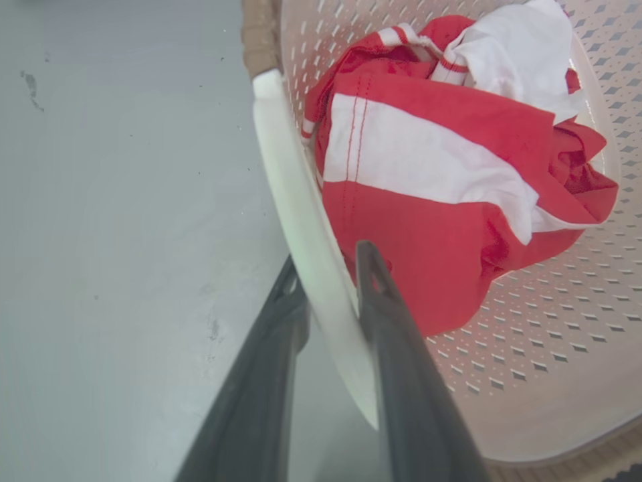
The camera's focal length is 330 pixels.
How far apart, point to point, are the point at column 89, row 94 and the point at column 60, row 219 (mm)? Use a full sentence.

The straight-line distance between the point at column 89, row 94 and the point at column 60, row 219 is 125 millimeters.

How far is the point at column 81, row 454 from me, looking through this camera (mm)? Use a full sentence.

The point at column 81, row 454 appears at a camera distance of 286 millimeters.

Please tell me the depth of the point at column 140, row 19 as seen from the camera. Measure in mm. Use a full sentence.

Along the camera's viewing axis, the point at column 140, row 19 is 314 millimeters out.

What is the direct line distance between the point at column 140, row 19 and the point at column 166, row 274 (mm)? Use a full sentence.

A string stretched from the point at column 140, row 19 to the point at column 166, row 274 would measure 249 millimeters.

